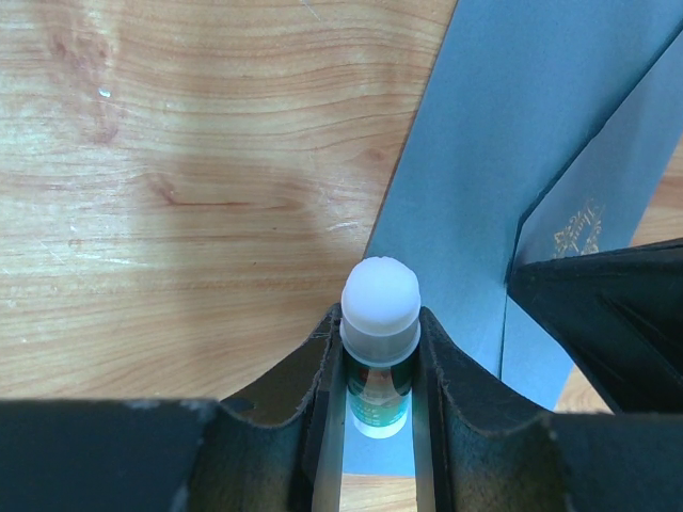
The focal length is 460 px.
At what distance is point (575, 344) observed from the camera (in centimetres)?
14.2

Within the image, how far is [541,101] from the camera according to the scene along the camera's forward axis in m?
0.15

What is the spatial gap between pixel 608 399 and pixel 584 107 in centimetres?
9.9

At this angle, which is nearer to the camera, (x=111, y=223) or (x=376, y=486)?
(x=111, y=223)

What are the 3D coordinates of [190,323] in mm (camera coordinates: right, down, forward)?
(-44, 20, 141)

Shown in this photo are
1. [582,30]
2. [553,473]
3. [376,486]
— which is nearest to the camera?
[553,473]

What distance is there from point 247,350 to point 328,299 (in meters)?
0.03

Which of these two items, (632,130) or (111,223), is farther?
(632,130)

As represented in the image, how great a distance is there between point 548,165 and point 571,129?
1.5 cm

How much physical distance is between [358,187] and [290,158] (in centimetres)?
2.2

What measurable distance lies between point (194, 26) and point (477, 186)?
0.313 feet

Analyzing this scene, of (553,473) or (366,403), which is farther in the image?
(366,403)

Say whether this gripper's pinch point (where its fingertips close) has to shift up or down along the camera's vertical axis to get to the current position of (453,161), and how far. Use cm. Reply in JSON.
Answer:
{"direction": "up", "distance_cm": 5.0}

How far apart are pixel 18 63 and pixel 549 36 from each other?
0.15 m

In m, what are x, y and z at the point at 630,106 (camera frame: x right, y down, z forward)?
(0.106, -0.055, 0.160)

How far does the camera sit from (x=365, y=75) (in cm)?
13.3

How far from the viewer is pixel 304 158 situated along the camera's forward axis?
135 millimetres

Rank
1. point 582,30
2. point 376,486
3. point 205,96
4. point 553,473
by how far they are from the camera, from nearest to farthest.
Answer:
1. point 553,473
2. point 205,96
3. point 582,30
4. point 376,486

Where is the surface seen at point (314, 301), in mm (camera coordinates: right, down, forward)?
(-8, 15, 150)

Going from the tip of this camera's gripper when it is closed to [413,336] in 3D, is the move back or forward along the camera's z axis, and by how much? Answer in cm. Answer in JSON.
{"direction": "back", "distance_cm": 4.4}

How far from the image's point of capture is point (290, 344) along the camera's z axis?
0.15m

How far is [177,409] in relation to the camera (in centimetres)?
3.5

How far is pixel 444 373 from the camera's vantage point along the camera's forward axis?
9.0 cm

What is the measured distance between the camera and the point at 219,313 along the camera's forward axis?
0.466ft

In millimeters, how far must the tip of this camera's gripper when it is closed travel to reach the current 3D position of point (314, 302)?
22

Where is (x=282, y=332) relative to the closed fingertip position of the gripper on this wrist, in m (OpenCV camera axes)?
(-0.031, 0.006, 0.001)

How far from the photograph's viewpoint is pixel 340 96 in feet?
0.44
